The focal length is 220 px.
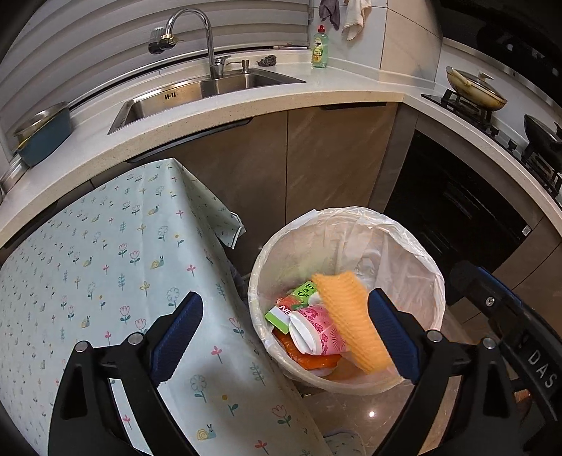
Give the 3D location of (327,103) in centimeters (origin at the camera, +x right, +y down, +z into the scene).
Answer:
(12.3, -33.7, 52.0)

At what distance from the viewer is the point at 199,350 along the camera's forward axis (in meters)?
0.172

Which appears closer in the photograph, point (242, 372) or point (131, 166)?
point (242, 372)

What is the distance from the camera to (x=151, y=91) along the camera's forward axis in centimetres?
66.0

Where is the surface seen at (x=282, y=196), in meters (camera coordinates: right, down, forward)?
(0.005, -0.104, 0.719)

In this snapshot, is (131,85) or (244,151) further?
(131,85)

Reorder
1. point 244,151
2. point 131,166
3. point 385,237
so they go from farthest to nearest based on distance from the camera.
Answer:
point 244,151
point 131,166
point 385,237

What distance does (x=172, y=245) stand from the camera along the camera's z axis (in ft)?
0.824

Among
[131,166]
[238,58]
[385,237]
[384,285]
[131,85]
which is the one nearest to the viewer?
[385,237]

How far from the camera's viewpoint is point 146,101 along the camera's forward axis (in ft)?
2.091

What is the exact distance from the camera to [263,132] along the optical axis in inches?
20.32

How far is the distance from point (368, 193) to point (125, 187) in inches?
39.61

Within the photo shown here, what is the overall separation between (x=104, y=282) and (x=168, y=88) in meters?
0.804

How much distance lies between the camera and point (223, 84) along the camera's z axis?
728 mm

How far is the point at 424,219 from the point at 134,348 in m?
1.019

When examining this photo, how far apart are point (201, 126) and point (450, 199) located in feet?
2.812

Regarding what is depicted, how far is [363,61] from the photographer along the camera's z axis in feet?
2.288

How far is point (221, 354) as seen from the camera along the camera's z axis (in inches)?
6.73

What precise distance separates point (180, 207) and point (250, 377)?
0.799ft

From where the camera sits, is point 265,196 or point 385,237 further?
point 265,196

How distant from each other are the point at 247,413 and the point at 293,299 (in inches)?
7.87

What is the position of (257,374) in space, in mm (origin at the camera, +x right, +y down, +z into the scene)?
(-21, 130, 164)

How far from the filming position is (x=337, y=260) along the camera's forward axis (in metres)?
0.378
